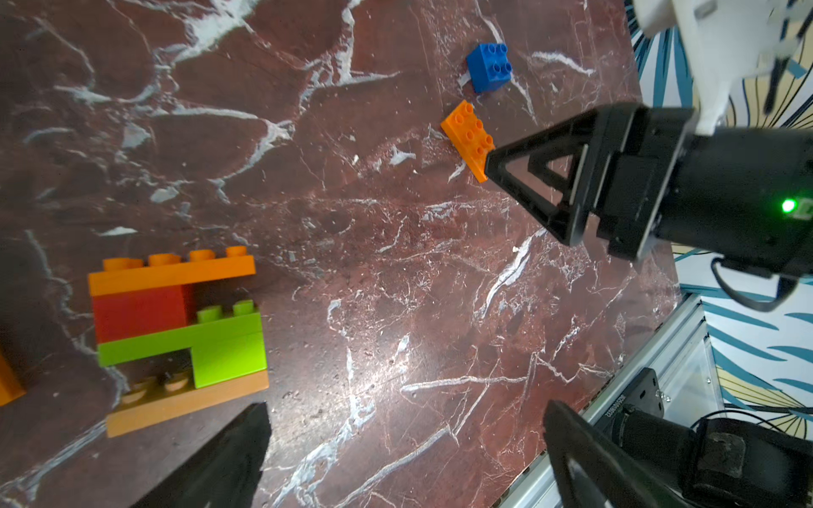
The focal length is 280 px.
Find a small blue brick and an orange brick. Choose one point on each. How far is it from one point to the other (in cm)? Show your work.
Small blue brick: at (489, 67), depth ≈ 27.4 cm
Orange brick: at (461, 125), depth ≈ 26.9 cm
Difference in the image plane ≈ 6.1 cm
Depth difference = 27.4 - 26.9 = 0.5 cm
Straight-line distance = √(difference in the image plane² + depth difference²) = √(6.1² + 0.5²) = 6.1 cm
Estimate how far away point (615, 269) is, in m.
0.435
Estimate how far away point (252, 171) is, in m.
0.199
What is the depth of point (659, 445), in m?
0.332
